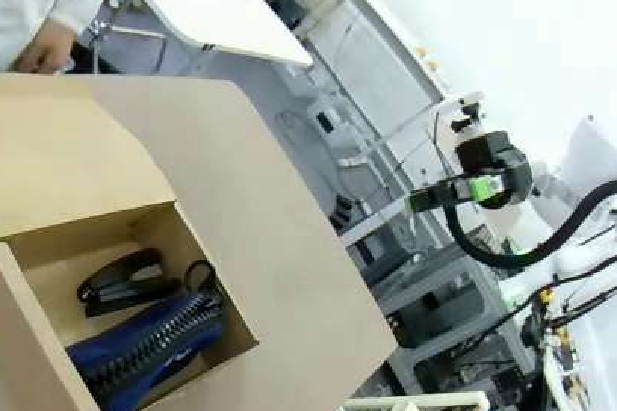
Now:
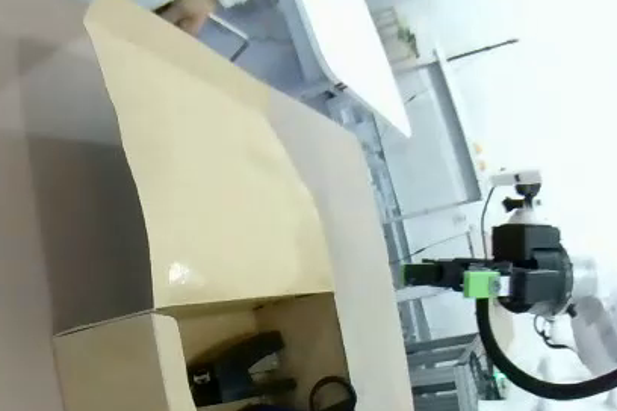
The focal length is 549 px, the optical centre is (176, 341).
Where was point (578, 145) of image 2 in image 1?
[516, 12]
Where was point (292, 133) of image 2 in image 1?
[150, 102]
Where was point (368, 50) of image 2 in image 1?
[240, 6]
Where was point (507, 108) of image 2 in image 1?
[437, 3]
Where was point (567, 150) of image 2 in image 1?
[508, 20]
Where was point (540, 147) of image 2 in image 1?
[482, 27]
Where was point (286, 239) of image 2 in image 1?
[110, 175]
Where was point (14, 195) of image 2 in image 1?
out of view
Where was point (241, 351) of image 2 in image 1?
[116, 266]
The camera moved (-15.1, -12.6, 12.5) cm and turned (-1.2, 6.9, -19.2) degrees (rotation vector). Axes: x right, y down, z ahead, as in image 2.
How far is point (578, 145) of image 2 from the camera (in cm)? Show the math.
Same point in image 1: (516, 12)
Lens distortion: too large to triangulate
Estimated depth ≈ 277.9 cm
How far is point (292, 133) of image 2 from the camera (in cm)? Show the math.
Same point in image 1: (150, 102)
Lens distortion: too large to triangulate
Estimated depth ≈ 64.3 cm
